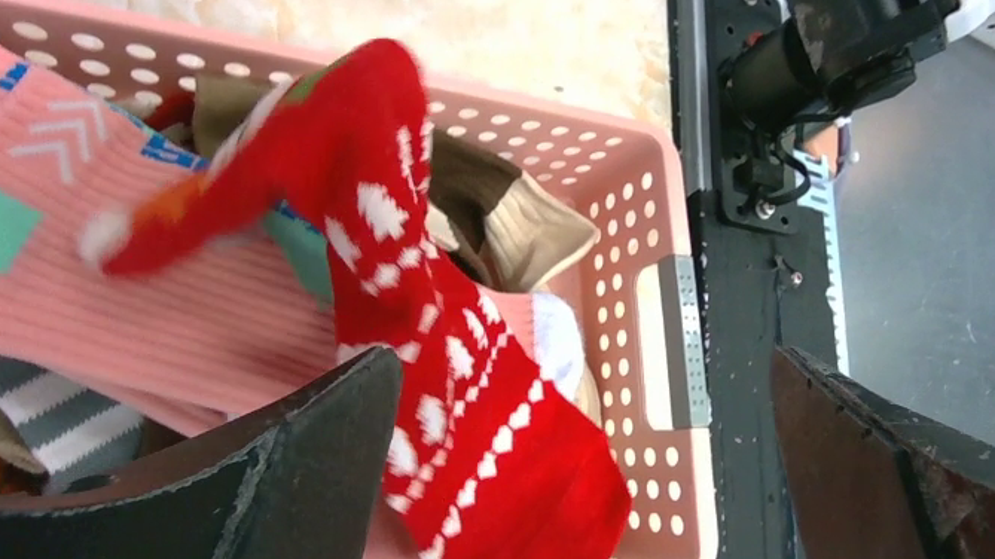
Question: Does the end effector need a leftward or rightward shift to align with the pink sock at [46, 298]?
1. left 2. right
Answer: 1.

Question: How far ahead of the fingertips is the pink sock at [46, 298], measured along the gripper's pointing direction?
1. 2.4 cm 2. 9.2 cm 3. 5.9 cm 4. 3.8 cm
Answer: 1.

